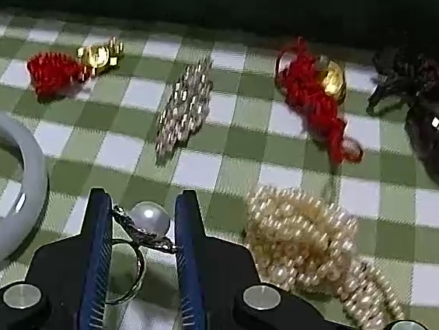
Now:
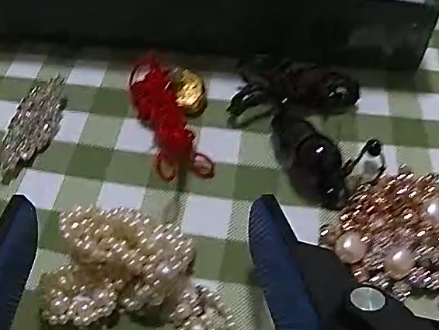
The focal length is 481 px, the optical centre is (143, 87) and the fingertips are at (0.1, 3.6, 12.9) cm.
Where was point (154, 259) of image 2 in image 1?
[340, 236]
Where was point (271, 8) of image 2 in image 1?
[390, 5]
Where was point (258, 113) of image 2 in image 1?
[391, 103]
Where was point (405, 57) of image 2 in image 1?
out of view
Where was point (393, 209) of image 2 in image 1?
out of view
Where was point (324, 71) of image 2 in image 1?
out of view
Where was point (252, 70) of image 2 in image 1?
[386, 63]
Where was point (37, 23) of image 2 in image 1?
[165, 3]
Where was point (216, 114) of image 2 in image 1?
[356, 102]
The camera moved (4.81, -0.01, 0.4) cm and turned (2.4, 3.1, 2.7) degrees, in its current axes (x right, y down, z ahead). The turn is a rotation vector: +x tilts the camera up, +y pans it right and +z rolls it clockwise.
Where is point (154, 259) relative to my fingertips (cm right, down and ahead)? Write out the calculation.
In image 1: (340, 236)
Lens distortion: too large to triangulate
Estimated depth ≈ 12.0 cm
Right of the camera ≈ 0.3 cm
Down from the camera ≈ 4.5 cm
From the fingertips = (right, down, depth) - fingertips = (0.3, 4.5, 12.0) - (0.1, 3.6, 12.9) = (0.2, 0.9, -0.9) cm
Between the fingers? yes
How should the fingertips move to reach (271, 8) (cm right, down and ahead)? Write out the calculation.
In image 1: (390, 5)
Lens distortion: too large to triangulate
Estimated depth ≈ 17.6 cm
Right of the camera ≈ 4.9 cm
Down from the camera ≈ -3.0 cm
From the fingertips = (right, down, depth) - fingertips = (4.9, -3.0, 17.6) - (0.1, 3.6, 12.9) = (4.8, -6.6, 4.7) cm
Between the fingers? no
